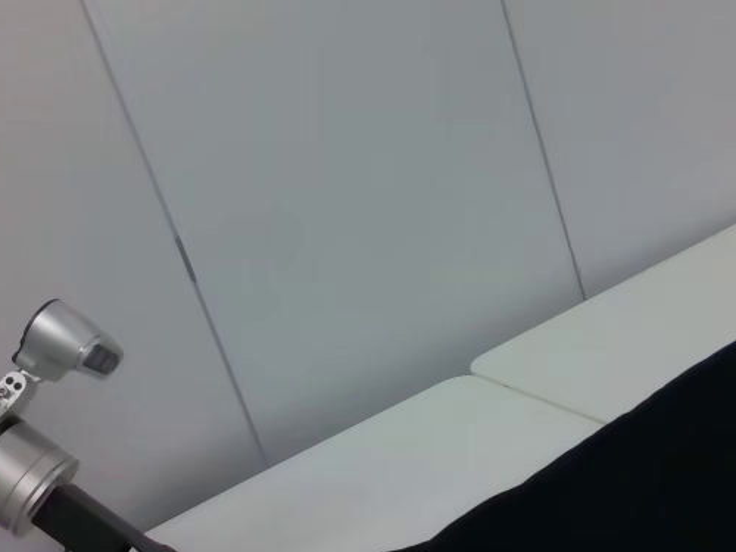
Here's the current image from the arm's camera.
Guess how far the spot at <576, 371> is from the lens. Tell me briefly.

Estimated at 79.7 centimetres.

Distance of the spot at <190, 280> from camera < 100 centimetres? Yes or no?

yes

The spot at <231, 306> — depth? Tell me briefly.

The spot at <231, 306> sits about 85.2 centimetres away.

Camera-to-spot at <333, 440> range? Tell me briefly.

Approximately 83.0 centimetres.

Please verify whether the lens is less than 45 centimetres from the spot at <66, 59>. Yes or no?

no

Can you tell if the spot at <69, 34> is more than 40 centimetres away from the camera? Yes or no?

yes

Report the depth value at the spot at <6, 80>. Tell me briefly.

Depth: 74.6 centimetres.

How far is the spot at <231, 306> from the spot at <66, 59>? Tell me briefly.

Approximately 26.7 centimetres.

